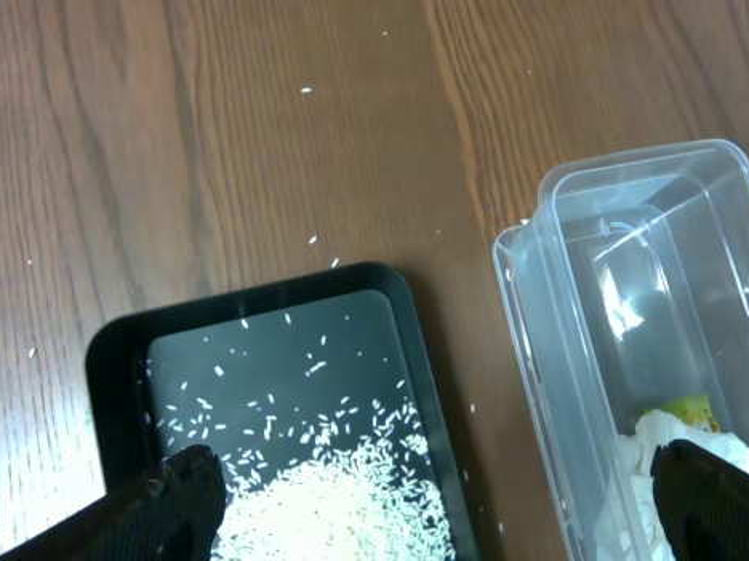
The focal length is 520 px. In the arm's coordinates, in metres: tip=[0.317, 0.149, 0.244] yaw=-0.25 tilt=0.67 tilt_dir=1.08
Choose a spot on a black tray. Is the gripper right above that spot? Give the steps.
Black tray: pixel (159, 350)
Going straight down, the gripper lands at: (358, 412)
Offset right in the picture ≈ -0.125 m
Offset up in the picture ≈ 0.037 m
Picture right, in the arm's axes = (cos(yaw), sin(yaw)) = (cos(-0.25), sin(-0.25)) = (0.969, -0.247)
Picture up, in the arm's axes = (-sin(yaw), cos(yaw)) = (0.247, 0.969)
Move = offset right · picture right + offset up · picture up = -0.125 · (0.969, -0.247) + 0.037 · (0.247, 0.969) = (-0.112, 0.067) m
Target = tip + move = (0.317, 0.149) + (-0.112, 0.067) = (0.205, 0.216) m
Distance to move = √((-0.112)² + 0.067²) = 0.131 m
Lined up (within 0.02 m)? 0.131 ≥ 0.02, so no
